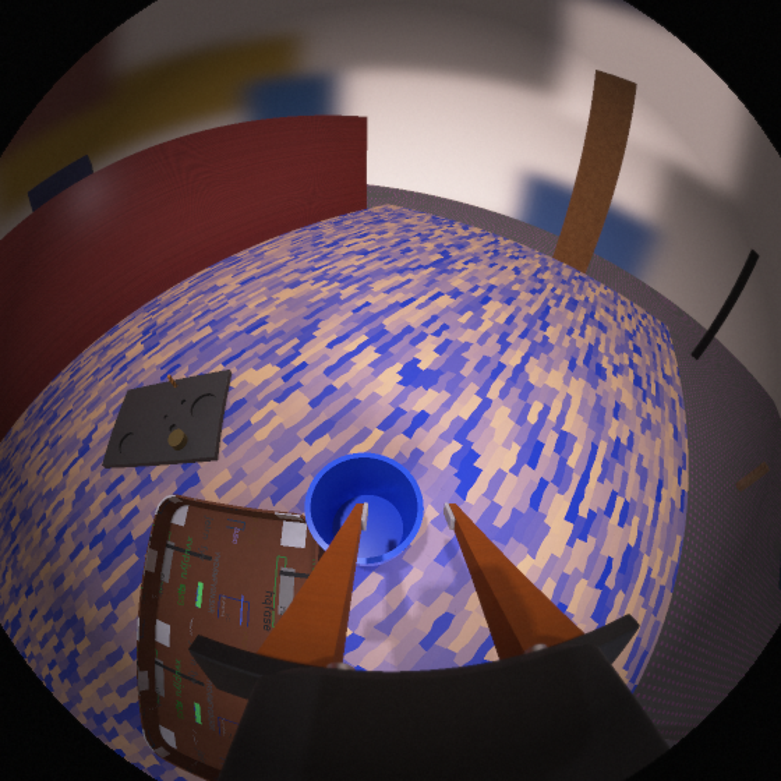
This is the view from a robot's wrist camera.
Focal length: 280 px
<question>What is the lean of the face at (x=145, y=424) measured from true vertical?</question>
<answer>About 90°.</answer>
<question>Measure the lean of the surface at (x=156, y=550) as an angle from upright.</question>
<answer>About 1°.</answer>
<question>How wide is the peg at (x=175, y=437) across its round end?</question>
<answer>About 2.1 centimeters.</answer>
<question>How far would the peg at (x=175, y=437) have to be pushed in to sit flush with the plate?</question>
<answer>About 0.9 centimeters.</answer>
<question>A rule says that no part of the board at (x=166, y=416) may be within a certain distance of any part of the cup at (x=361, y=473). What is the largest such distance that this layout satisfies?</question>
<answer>About 12.8 centimeters.</answer>
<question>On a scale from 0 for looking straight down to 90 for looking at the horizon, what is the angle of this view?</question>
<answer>About 40°.</answer>
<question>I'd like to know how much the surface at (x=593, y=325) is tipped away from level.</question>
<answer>About 0°.</answer>
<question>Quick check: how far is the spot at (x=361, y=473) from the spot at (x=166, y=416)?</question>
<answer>About 25.3 centimeters.</answer>
